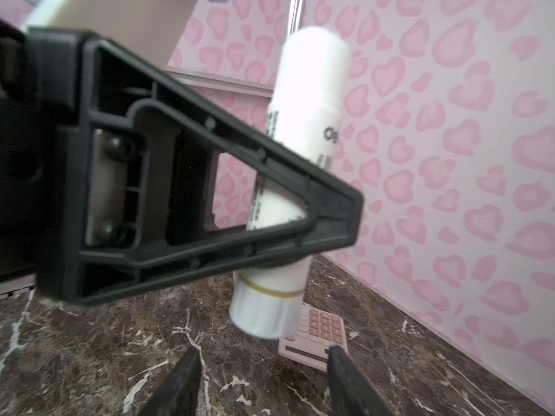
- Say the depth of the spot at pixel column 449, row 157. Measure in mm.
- Estimated at 490mm.
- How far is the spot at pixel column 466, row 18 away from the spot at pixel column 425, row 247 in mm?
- Roughly 414mm in a straight line.
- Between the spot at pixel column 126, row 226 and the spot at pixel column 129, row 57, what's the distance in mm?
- Close to 41mm.
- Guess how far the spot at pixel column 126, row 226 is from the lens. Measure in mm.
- 64mm from the camera.
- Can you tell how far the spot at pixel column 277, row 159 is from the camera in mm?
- 66mm or so.
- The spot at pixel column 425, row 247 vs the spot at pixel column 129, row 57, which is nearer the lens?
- I'd say the spot at pixel column 129, row 57.
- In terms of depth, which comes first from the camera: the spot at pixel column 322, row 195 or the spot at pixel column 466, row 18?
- The spot at pixel column 322, row 195, by the look of it.
